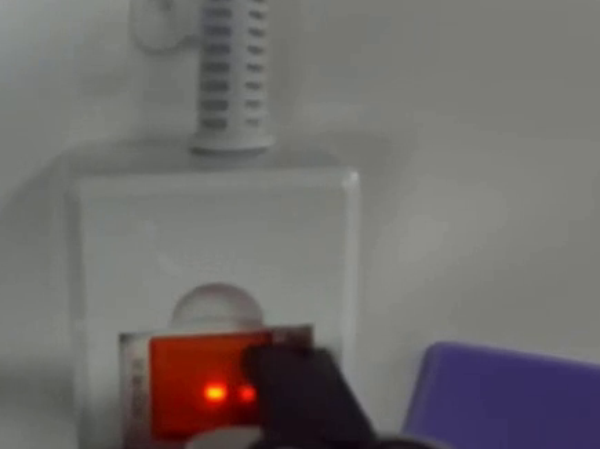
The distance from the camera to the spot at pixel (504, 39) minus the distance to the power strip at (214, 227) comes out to 0.045 m.
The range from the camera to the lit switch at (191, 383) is 0.178 m.
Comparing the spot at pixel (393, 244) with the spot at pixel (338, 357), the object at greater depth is the spot at pixel (393, 244).
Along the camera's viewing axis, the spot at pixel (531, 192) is 0.224 m out.
